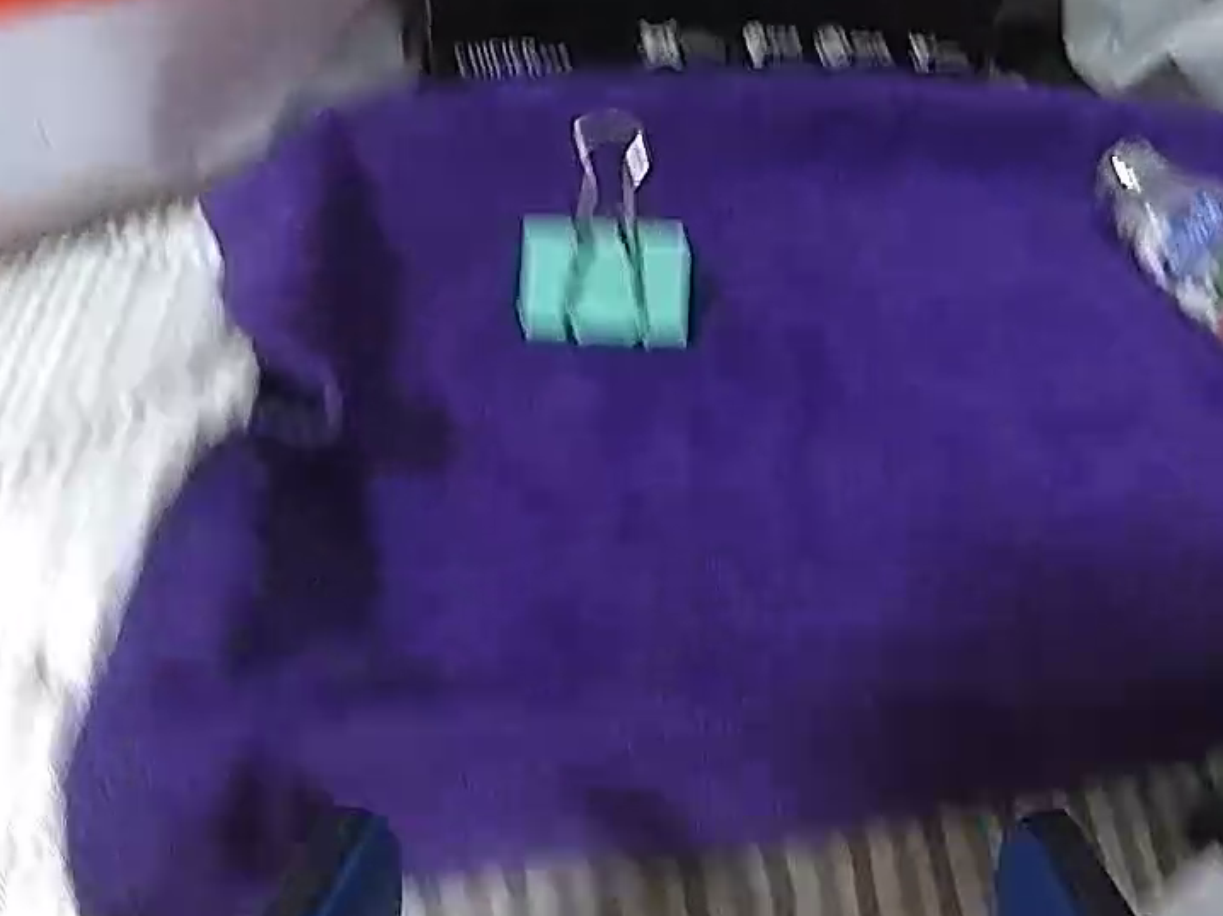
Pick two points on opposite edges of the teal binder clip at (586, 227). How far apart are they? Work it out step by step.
Physical size ≈ 4.1 cm
Edge pixels: (523, 225), (683, 232)
Apparent size = √((683 − 523)² + (232 − 225)²) = 160 px
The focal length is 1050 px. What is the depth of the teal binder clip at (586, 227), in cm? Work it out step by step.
Distance from the camera = focal length × physical size ÷ apparent size = 1050 × 4.1 ÷ 160 = 26.9 cm
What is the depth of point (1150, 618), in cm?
22.0
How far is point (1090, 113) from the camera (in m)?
0.303
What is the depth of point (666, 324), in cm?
26.0
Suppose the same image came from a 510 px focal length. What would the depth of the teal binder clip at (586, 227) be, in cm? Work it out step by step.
Distance from the camera = focal length × physical size ÷ apparent size = 510 × 4.1 ÷ 160 = 13.1 cm
